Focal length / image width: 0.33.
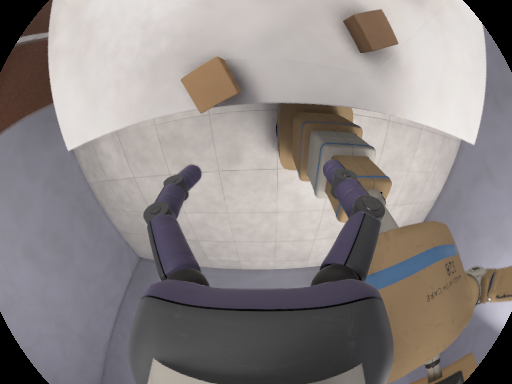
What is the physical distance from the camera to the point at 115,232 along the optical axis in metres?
2.08

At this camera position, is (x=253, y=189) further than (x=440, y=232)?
Yes

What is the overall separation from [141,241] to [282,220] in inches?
88.48

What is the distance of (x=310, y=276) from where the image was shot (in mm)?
2295

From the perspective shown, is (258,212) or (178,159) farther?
(258,212)

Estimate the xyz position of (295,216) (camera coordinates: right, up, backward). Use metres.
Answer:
(0.415, -0.258, -1.745)

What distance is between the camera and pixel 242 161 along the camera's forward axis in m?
1.38

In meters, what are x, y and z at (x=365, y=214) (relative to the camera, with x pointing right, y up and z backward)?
(0.055, -0.011, -0.073)

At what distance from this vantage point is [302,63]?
28.8cm

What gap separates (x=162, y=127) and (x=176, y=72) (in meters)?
1.10

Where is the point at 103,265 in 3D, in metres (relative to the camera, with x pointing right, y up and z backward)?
(-2.326, -1.121, -1.678)

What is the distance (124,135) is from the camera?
121.5cm

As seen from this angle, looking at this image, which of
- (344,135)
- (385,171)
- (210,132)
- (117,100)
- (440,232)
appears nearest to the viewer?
(440,232)

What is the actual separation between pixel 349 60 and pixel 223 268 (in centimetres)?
281.5

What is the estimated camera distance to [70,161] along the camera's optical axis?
122.1 centimetres

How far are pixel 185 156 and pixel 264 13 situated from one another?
1.31m

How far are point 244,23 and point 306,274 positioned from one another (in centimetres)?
277.4

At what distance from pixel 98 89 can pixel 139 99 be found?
18.7cm

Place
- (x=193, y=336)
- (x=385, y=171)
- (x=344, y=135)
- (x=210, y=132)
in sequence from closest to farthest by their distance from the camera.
(x=193, y=336)
(x=344, y=135)
(x=210, y=132)
(x=385, y=171)

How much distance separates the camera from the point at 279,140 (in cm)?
106.6

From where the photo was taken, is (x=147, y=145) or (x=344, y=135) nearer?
(x=344, y=135)

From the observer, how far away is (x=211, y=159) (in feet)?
4.52

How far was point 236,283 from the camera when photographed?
7.527 feet
